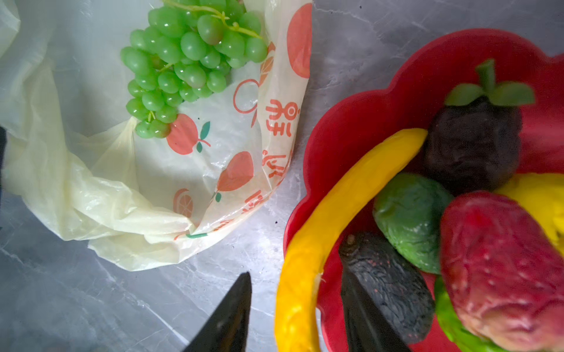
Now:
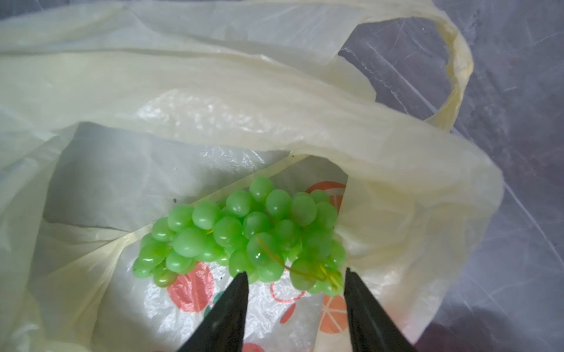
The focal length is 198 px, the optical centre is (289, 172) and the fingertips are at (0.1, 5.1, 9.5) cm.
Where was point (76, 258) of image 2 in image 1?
[108, 147]
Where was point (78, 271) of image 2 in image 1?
[113, 154]
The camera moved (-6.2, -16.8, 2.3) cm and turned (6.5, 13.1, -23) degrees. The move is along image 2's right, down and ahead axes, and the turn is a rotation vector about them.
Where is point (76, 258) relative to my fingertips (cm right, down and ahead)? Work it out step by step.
Same point in image 1: (108, 147)
Lens distortion: small
With the camera's turn undone = (108, 147) rotated by (-6.5, -13.1, 23) degrees = (40, 70)
Parallax in y = 70 − 258 = -188 px
Pixels from centre = 70 − 172 = -102 px
Depth = (focal length × move down − pixels from centre × move ahead) / parallax = (198 × (-16.8) − (-102) × 2.3) / (-188) = (-3326.4 − (-234.6)) / (-188) = -3091.8 / (-188) = 16.4 cm
Right of the camera ≈ -17.8 cm
Down from the camera ≈ 6.8 cm
Offset = (right, down, depth) − fingertips = (-17.8, 6.8, 16.4) − (0.1, 5.1, 9.5) = (-17.9, 1.7, 6.9) cm
Would closing now pinch that exact spot? no
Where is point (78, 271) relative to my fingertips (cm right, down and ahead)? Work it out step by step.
Same point in image 1: (113, 154)
Lens distortion: small
With the camera's turn undone = (113, 154) rotated by (-6.5, -13.1, 23) degrees = (42, 80)
Parallax in y = 80 − 271 = -191 px
Pixels from centre = 80 − 172 = -92 px
Depth = (focal length × move down − pixels from centre × move ahead) / parallax = (198 × (-16.8) − (-92) × 2.3) / (-191) = (-3326.4 − (-211.6)) / (-191) = -3114.8 / (-191) = 16.3 cm
Right of the camera ≈ -17.5 cm
Down from the camera ≈ 7.7 cm
Offset = (right, down, depth) − fingertips = (-17.5, 7.7, 16.3) − (0.1, 5.1, 9.5) = (-17.6, 2.6, 6.8) cm
Would closing now pinch that exact spot? no
